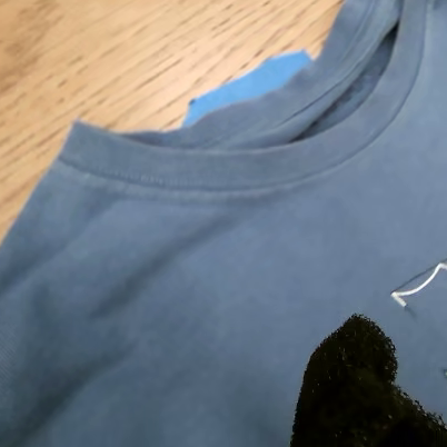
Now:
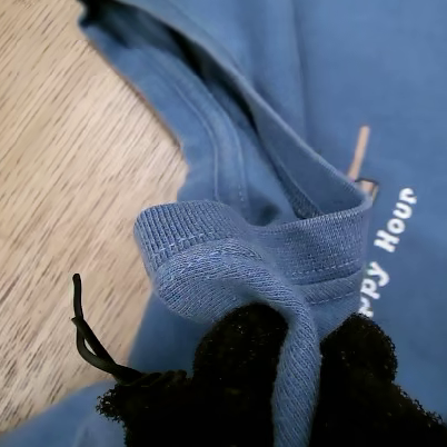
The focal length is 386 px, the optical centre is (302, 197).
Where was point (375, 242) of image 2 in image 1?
out of view
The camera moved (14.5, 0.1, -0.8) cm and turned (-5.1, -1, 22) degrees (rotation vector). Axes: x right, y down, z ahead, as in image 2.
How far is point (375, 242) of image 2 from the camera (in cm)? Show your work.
Same point in image 1: out of view, so can't triangulate
Depth by eye: about 17.4 cm
